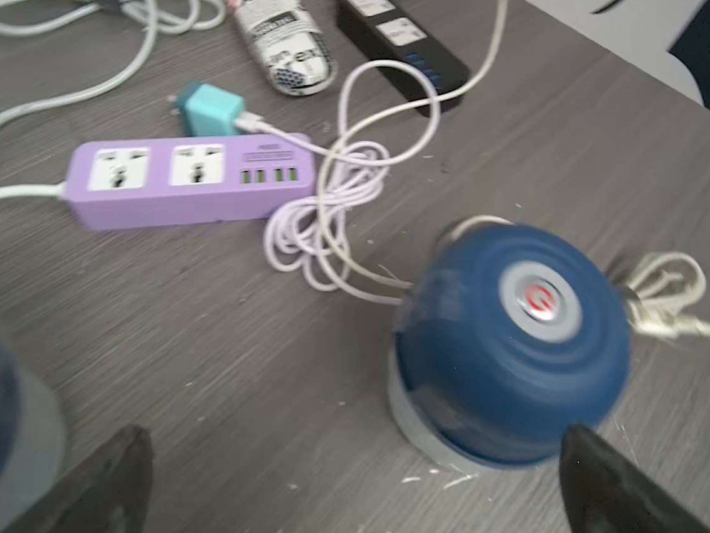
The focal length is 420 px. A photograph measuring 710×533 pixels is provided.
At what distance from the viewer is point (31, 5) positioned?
1.242 feet

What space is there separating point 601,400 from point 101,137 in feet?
1.153

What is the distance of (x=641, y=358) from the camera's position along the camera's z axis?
0.280 metres

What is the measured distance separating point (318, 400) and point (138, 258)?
14.4 centimetres

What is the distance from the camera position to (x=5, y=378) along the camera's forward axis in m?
0.173

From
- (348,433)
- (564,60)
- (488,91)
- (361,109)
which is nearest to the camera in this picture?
(348,433)

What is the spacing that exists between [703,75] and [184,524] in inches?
24.14

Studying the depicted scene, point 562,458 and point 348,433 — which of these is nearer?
point 562,458

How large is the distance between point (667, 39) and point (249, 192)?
1.648 feet

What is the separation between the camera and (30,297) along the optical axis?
0.824 feet

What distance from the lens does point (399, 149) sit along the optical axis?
344mm

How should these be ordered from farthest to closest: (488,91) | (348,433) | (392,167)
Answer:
(488,91) → (392,167) → (348,433)

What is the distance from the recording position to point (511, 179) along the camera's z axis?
341mm

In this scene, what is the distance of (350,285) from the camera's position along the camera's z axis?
280 millimetres

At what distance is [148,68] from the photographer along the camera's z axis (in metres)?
0.355

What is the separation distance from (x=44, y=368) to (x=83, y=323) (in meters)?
0.028

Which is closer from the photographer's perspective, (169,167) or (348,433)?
(348,433)

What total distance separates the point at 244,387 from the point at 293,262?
8.0cm

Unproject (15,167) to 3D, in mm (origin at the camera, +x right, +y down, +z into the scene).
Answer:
(-244, -67, 291)

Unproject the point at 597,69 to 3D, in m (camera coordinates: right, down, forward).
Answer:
(0.255, -0.195, 0.430)

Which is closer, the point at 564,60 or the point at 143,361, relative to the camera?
the point at 143,361

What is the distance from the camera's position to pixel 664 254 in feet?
1.052

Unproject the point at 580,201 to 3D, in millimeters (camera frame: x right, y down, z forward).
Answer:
(180, -50, 337)
